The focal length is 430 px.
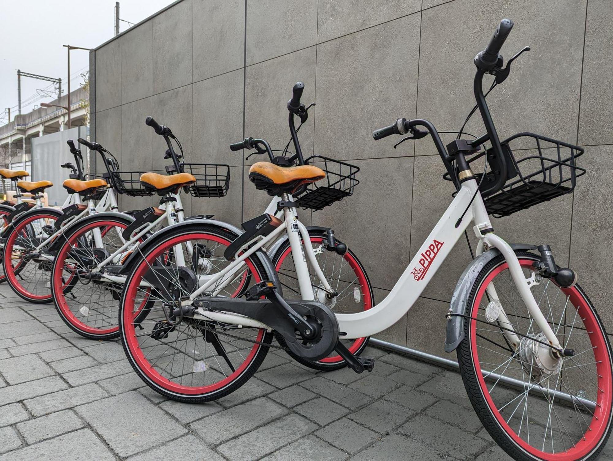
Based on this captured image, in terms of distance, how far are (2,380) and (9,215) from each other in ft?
8.58

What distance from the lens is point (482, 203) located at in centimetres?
170

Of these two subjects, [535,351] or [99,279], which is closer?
[535,351]

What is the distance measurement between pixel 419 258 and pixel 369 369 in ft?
1.82

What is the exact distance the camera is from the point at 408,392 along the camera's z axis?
2.23 m

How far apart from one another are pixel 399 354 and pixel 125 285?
1.74 meters

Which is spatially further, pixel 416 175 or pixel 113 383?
pixel 416 175

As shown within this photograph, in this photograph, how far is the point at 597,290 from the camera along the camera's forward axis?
2.04 metres

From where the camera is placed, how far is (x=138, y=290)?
2.29 meters

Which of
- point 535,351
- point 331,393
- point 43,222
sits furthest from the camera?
point 43,222

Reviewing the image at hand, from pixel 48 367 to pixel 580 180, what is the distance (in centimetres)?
300

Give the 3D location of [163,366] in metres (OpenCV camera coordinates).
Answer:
(-0.83, 0.79, 2.48)

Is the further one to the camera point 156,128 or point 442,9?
point 156,128

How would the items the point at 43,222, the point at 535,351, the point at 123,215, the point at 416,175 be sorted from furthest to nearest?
the point at 43,222 > the point at 123,215 > the point at 416,175 > the point at 535,351

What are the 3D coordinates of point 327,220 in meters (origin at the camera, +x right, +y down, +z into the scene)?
(0.16, -0.07, 3.15)

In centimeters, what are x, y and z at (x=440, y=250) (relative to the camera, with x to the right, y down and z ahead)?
(56, 8, 176)

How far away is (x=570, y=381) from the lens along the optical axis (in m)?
2.12

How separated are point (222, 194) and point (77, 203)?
143cm

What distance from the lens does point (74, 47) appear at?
20844 mm

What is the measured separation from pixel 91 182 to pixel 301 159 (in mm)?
2100

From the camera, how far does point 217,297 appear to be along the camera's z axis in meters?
2.06

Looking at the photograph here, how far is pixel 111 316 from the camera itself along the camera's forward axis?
11.3ft

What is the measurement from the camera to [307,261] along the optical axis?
2.32m
